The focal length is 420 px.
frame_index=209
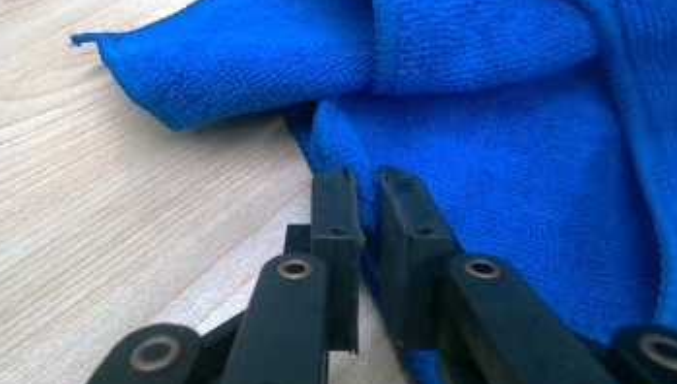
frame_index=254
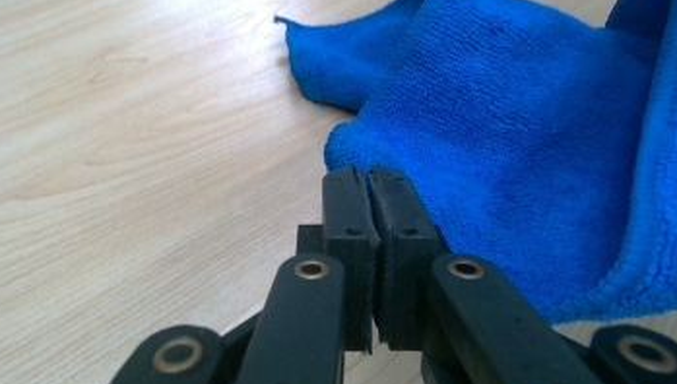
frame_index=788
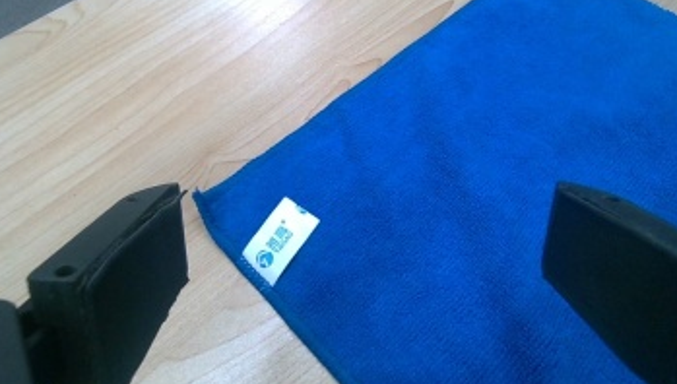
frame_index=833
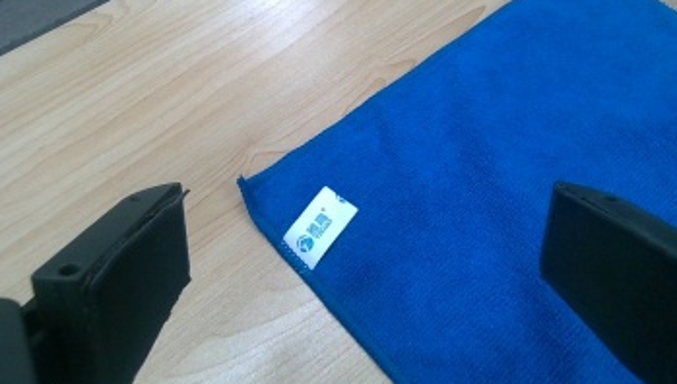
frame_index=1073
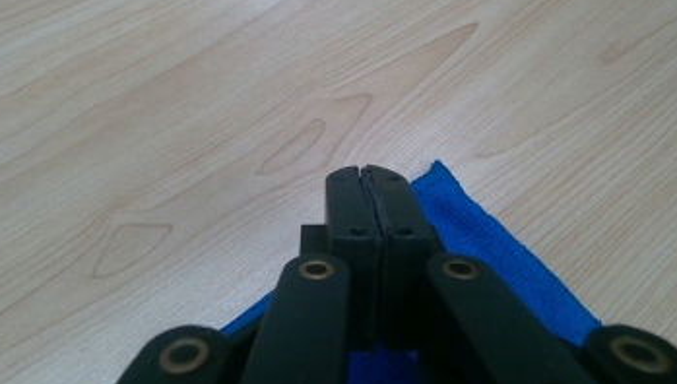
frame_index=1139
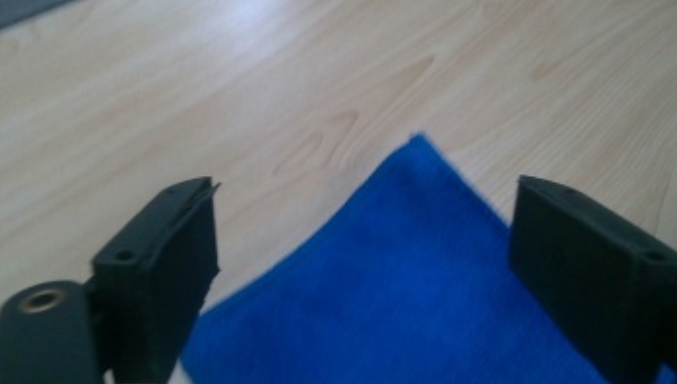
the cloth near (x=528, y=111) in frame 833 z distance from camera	0.238 m
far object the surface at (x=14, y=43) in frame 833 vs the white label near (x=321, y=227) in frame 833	The surface at (x=14, y=43) in frame 833
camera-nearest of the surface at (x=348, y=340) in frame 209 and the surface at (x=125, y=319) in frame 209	The surface at (x=348, y=340) in frame 209
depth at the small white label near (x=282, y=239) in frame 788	0.193 m
